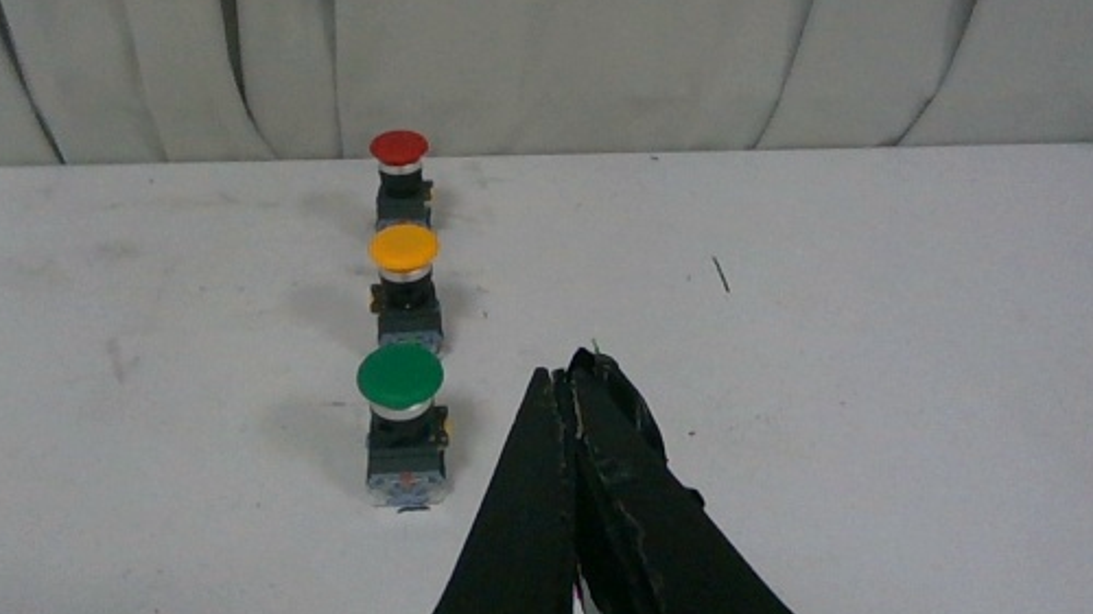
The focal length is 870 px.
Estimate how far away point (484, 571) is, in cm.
6.8
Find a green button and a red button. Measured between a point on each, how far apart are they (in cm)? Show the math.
Green button: at (398, 376), depth ≈ 38.9 cm
Red button: at (398, 147), depth ≈ 57.1 cm
Offset across the image ≈ 11.2 cm
Depth offset = 57.1 − 38.9 = 18.2 cm
Total distance = √(offset across the image² + depth offset²) = √(11.2² + 18.2²) = 21.4 cm
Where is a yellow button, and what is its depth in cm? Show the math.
Pixel: (403, 250)
Edges: (370, 249), (438, 249)
Span in pixels = 438 − 370 = 68 px
True span ≈ 3.8 cm
Depth = focal length × true span ÷ span in pixels = 870 × 3.8 ÷ 68 = 48.6 cm
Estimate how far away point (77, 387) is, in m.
0.50
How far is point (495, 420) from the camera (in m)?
0.47
